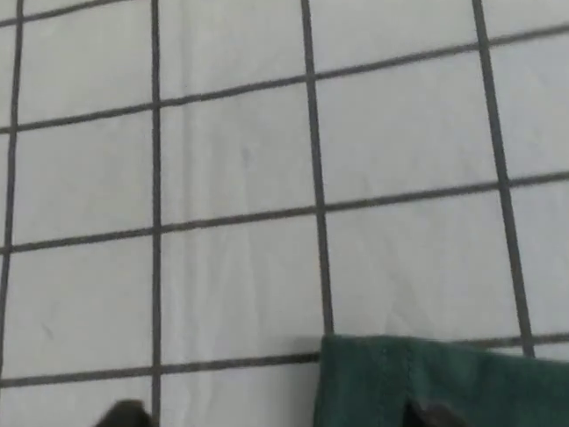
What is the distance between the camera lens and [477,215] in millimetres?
275

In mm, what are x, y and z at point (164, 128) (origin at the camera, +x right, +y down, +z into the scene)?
(-48, -34, 317)

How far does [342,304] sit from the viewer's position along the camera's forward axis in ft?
0.90

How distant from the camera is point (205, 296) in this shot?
28.8 cm

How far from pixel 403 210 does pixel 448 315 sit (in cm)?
4.2

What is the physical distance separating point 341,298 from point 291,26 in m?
0.11

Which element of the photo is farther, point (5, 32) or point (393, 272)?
point (5, 32)

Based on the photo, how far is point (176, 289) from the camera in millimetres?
291

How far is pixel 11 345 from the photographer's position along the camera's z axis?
29.6cm

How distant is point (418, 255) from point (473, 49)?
82mm

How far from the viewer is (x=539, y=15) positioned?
29.6 centimetres

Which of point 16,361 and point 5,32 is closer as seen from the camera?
point 16,361

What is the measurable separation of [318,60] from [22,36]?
0.435 feet

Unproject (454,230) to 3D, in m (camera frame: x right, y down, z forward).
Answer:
(0.058, 0.006, 0.275)

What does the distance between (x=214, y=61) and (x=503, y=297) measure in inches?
5.74

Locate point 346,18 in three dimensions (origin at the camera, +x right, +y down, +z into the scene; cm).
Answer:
(2.4, -7.6, 31.5)

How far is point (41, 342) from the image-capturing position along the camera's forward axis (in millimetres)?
294

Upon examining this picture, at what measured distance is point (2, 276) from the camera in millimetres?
309

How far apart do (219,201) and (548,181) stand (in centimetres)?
11.7

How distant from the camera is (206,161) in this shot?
30.8cm
